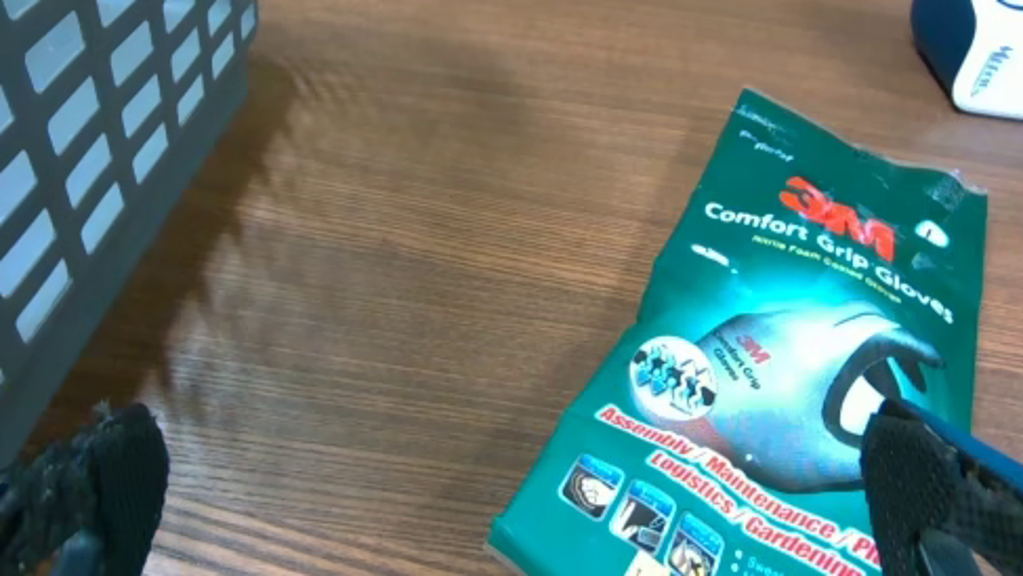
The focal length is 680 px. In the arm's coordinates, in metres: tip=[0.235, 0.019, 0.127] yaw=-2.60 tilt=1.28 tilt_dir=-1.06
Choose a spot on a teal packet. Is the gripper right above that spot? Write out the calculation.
Teal packet: pixel (807, 312)
Going straight down, the gripper lands: below the image
Error right in the image ≈ 0.128 m
Error up in the image ≈ 0.122 m
Image right, in the arm's axes = (cos(yaw), sin(yaw)) = (cos(-2.60), sin(-2.60)) = (-0.857, -0.516)
Image up, in the arm's axes = (-sin(yaw), cos(yaw)) = (0.516, -0.857)
Move = error right * image right + error up * image up = 0.128 * (-0.857, -0.516) + 0.122 * (0.516, -0.857) = (-0.047, -0.171) m
New position = tip + move = (0.235, 0.019) + (-0.047, -0.171) = (0.188, -0.152) m
Distance to move = sqrt((-0.047)^2 + (-0.171)^2) = 0.177 m
Lined up (within 0.02 m)? 0.177 >= 0.02, so no
